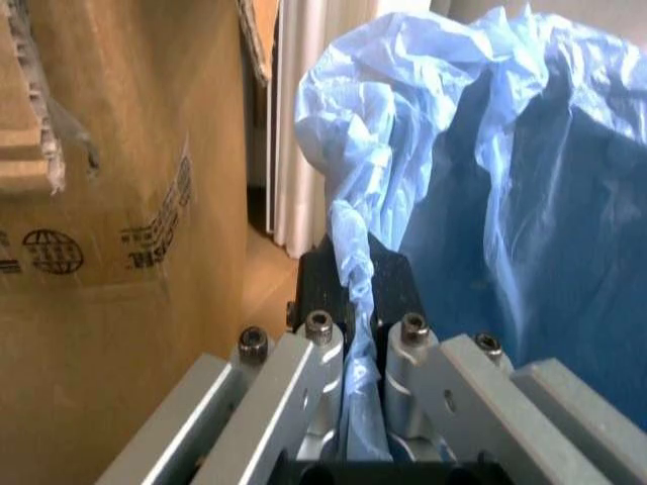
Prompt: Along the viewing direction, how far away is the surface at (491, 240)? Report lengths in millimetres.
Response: roughly 191 millimetres

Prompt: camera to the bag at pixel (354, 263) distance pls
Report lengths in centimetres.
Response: roughly 10 centimetres

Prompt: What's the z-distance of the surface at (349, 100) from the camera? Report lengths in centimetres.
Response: roughly 12 centimetres

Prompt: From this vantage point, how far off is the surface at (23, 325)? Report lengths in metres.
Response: roughly 0.20 metres

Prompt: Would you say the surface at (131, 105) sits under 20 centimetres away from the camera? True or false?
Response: true

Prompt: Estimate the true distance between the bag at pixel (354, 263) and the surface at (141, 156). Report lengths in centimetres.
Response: roughly 13 centimetres

